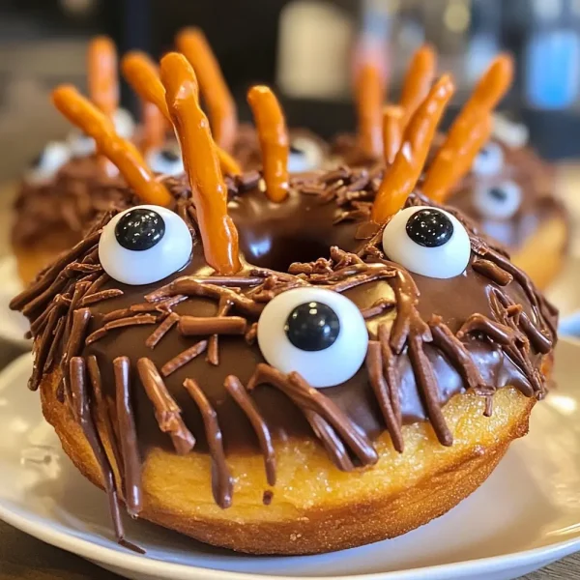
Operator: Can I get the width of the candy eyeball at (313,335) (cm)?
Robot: 1.7 cm.
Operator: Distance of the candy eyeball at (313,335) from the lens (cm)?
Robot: 18.0 cm.
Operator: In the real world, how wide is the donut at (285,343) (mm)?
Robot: 85 mm.
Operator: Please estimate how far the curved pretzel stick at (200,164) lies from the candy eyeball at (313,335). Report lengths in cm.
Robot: 4.0 cm.
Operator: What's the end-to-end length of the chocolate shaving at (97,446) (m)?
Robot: 0.031 m.
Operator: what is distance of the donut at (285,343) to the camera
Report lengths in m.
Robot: 0.181 m.
